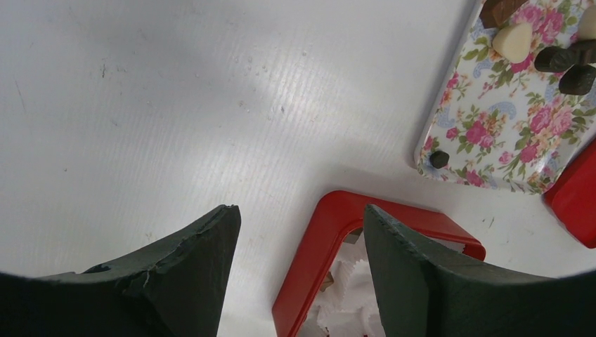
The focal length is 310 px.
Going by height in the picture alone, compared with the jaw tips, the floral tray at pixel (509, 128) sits higher.
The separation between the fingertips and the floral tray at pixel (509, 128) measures 298 millimetres.
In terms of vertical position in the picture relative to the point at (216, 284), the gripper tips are further up.
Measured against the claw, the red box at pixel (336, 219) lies right.
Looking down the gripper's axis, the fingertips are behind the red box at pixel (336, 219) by 61 millimetres.
